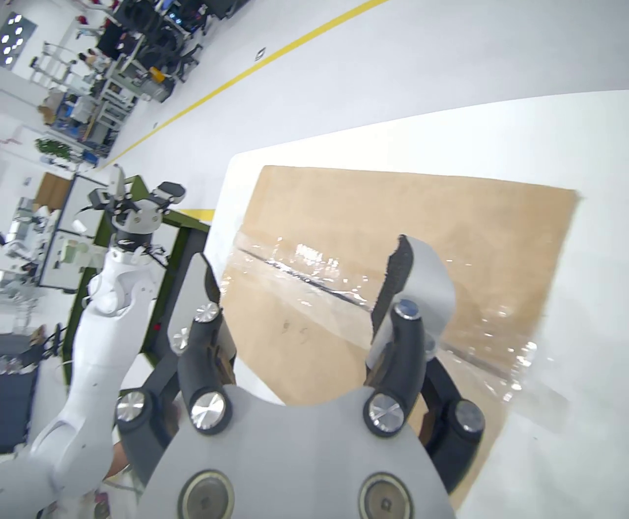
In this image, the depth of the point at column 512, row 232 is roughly 144 mm.
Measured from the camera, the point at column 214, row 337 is 80 mm away.
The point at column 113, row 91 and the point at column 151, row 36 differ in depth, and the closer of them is the point at column 151, row 36.
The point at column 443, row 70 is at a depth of 1018 mm.
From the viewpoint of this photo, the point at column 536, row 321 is 127 mm away.
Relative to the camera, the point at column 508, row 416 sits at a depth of 126 mm.
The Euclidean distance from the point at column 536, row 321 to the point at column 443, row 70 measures 1349 mm.
